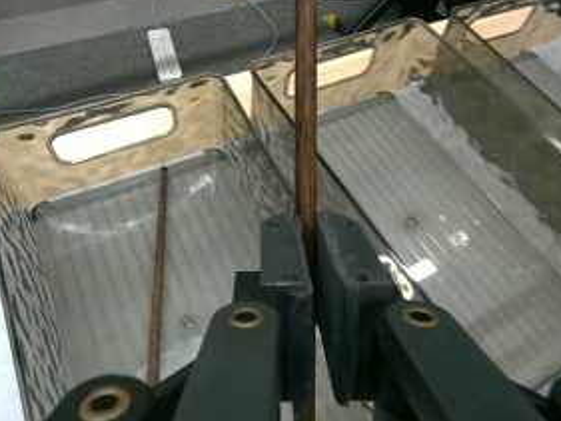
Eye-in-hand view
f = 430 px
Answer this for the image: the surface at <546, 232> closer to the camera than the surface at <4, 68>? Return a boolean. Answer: true
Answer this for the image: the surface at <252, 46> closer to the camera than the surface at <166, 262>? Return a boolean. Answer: false
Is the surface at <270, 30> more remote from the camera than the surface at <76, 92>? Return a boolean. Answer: true
